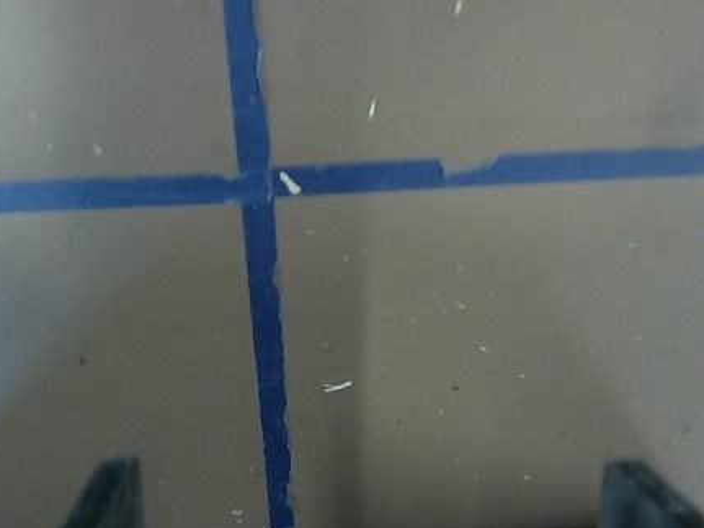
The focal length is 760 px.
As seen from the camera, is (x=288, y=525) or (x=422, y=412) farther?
(x=288, y=525)

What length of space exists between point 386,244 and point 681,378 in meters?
0.12

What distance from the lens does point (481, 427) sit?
10.97 inches

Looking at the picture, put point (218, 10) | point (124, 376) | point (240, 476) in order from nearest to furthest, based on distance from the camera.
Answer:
point (218, 10), point (124, 376), point (240, 476)

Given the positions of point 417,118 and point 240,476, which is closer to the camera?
point 417,118

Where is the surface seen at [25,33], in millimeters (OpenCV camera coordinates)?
(-85, -60, 195)

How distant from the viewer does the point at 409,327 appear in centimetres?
25.3

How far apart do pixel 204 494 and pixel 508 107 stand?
0.18 m

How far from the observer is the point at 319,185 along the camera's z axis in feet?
0.74

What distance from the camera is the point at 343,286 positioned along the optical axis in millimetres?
243

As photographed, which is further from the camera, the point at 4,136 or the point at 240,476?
the point at 240,476

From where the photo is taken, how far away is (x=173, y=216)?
0.740 ft

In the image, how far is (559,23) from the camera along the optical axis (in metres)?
0.21

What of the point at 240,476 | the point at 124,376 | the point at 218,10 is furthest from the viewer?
the point at 240,476

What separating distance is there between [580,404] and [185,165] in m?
0.16

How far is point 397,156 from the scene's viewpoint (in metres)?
0.22

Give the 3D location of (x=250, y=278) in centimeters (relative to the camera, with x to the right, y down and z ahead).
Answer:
(-3.2, 0.5, 23.9)

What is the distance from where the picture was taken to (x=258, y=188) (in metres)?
0.22

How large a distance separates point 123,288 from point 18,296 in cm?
3.3

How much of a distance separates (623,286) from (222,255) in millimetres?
129

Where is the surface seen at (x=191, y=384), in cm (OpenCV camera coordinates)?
(-5.5, 4.1, 25.8)

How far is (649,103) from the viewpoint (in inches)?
8.68

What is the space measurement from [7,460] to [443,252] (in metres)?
0.17
